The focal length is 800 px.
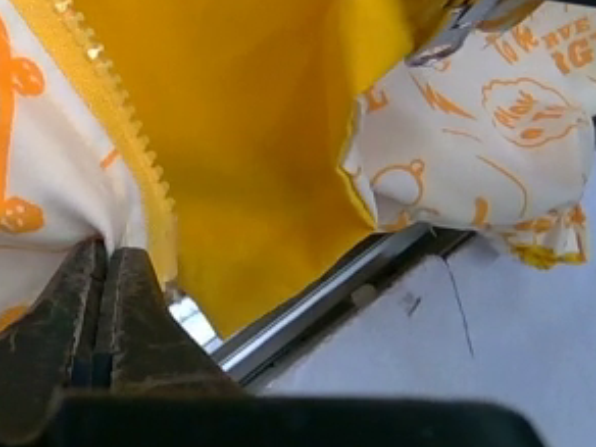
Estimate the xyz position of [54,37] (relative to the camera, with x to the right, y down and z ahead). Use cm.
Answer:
(-4.4, -3.4, 13.9)

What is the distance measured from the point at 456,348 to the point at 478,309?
0.059ft

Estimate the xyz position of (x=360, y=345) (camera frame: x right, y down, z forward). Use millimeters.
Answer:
(21, 43, 299)

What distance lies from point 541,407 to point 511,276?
2.21 inches

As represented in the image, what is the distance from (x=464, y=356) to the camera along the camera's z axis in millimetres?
325

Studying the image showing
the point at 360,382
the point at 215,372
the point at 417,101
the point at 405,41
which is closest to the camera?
the point at 215,372

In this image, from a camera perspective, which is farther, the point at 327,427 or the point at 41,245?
the point at 41,245

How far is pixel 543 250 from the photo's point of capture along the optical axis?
0.304m

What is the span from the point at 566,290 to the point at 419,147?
5.54 inches

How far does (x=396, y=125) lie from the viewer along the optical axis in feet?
0.790

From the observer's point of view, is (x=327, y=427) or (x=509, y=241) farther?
(x=509, y=241)

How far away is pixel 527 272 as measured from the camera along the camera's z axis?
34.1 centimetres

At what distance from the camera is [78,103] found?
140mm

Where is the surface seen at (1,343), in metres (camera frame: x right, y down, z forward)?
(-0.035, 0.015, 0.093)

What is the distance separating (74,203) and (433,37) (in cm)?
7.3

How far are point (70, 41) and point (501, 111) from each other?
175 millimetres

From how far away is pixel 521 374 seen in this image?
342 mm

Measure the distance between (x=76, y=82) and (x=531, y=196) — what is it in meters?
0.167

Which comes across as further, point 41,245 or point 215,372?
point 41,245

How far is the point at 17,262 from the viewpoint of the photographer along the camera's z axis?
0.145 meters

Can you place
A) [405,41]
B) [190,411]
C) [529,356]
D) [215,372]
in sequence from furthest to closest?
[529,356], [405,41], [215,372], [190,411]

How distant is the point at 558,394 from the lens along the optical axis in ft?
1.159

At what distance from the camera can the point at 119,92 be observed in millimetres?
148
